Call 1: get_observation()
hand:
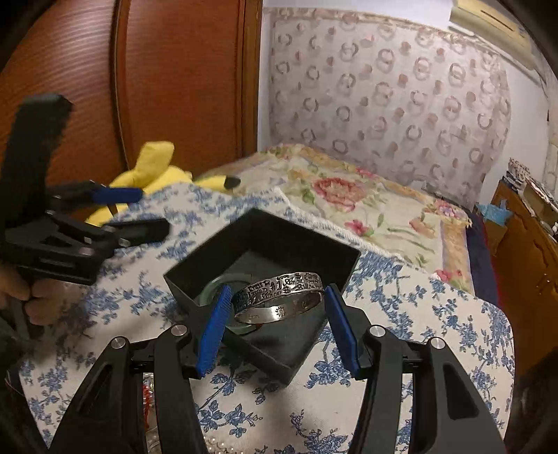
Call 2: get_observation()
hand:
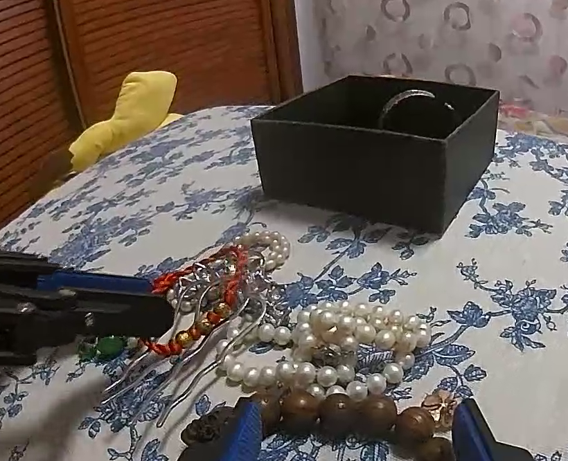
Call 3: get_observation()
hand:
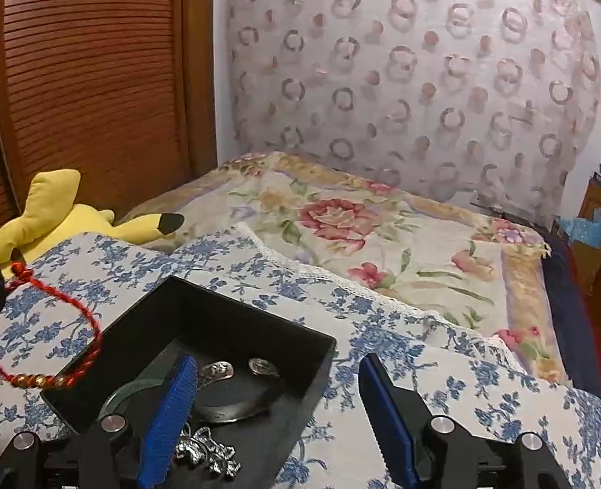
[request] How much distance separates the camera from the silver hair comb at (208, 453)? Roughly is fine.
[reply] 0.15 m
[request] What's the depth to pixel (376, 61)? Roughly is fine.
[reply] 1.63 m
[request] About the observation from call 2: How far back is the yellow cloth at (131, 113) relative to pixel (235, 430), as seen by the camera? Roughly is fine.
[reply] 0.59 m
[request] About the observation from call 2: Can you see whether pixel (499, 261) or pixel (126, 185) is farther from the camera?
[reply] pixel (126, 185)
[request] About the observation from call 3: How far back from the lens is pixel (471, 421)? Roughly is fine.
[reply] 0.19 m
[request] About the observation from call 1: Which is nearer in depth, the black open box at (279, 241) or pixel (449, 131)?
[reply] the black open box at (279, 241)
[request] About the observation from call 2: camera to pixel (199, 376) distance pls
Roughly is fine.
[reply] 0.17 m
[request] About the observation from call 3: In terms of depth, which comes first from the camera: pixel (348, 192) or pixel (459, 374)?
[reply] pixel (459, 374)
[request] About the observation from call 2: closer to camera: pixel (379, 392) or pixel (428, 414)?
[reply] pixel (428, 414)
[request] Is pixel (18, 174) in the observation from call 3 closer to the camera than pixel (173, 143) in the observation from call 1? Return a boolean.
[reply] true
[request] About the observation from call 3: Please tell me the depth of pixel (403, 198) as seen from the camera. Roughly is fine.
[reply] 1.20 m
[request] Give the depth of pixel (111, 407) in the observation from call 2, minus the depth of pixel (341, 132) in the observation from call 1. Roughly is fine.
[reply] -1.59 m
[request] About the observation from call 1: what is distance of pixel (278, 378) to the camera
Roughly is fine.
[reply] 0.14 m
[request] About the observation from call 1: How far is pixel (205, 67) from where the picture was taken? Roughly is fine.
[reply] 0.76 m
